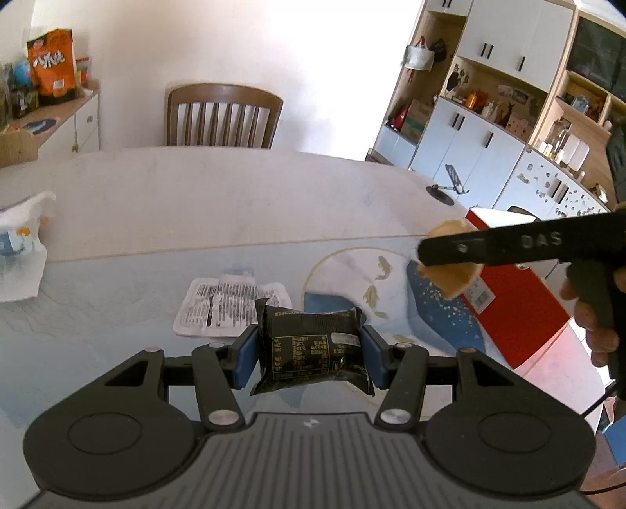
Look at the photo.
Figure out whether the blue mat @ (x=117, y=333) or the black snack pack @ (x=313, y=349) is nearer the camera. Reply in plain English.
Of the black snack pack @ (x=313, y=349) and the blue mat @ (x=117, y=333), the camera is closer to the black snack pack.
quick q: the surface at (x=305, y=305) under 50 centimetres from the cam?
Yes.
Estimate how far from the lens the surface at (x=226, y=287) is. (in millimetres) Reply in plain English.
The surface at (x=226, y=287) sits 269 millimetres from the camera.
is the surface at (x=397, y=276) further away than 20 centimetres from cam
Yes.
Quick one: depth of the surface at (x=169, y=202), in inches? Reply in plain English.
In this image, the depth of the surface at (x=169, y=202) is roughly 14.7 inches.
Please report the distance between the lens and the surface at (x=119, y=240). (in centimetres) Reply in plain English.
Seen from the camera, the surface at (x=119, y=240) lies at a depth of 29.4 centimetres.
